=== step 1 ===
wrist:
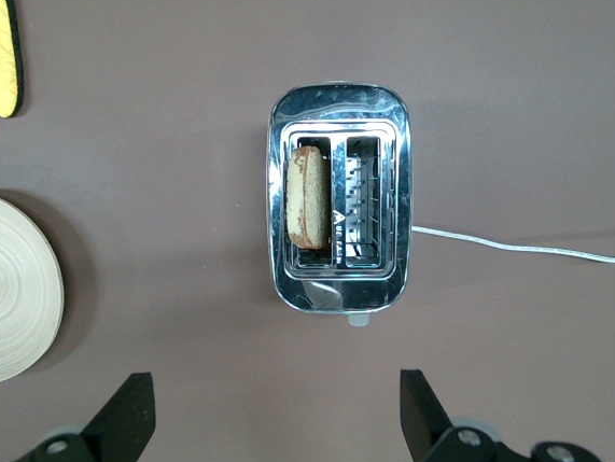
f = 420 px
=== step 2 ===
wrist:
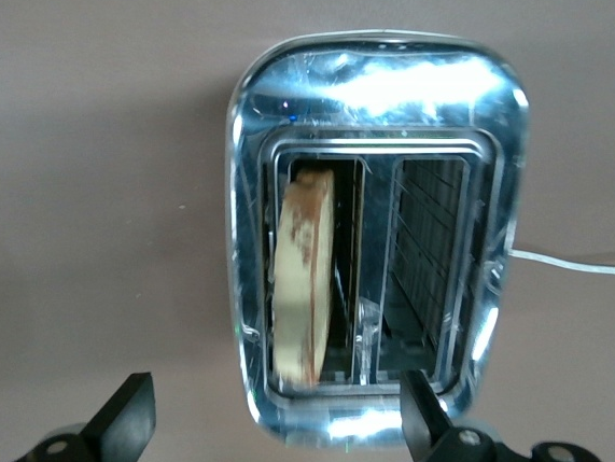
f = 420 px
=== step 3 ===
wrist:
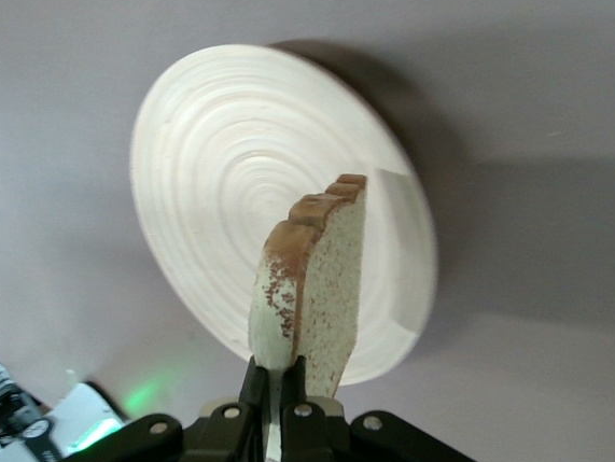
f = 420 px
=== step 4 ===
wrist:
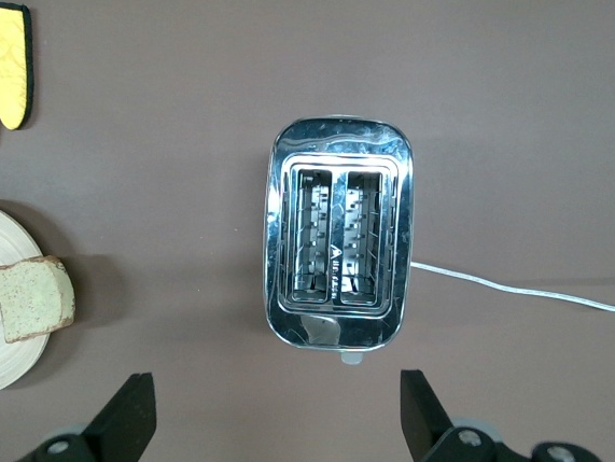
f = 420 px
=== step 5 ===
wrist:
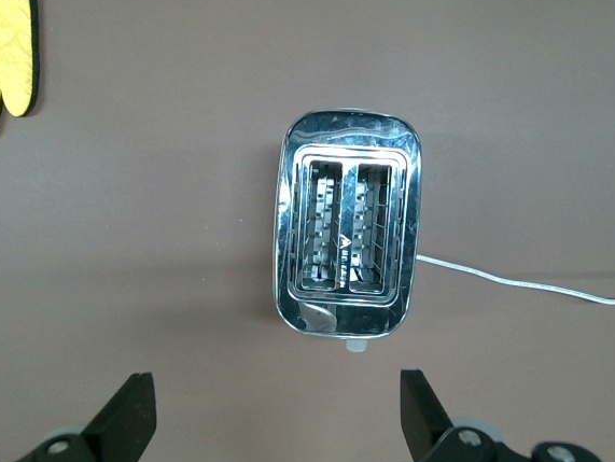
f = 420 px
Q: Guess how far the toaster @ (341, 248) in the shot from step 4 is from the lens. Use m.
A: 0.438 metres
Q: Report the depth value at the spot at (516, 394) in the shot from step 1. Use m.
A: 0.651 metres
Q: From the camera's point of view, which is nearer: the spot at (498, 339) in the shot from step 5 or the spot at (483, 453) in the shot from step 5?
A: the spot at (483, 453) in the shot from step 5
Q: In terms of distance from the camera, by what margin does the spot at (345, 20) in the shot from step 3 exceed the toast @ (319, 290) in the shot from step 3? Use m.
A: 0.104 metres
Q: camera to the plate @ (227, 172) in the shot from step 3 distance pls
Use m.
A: 0.369 metres
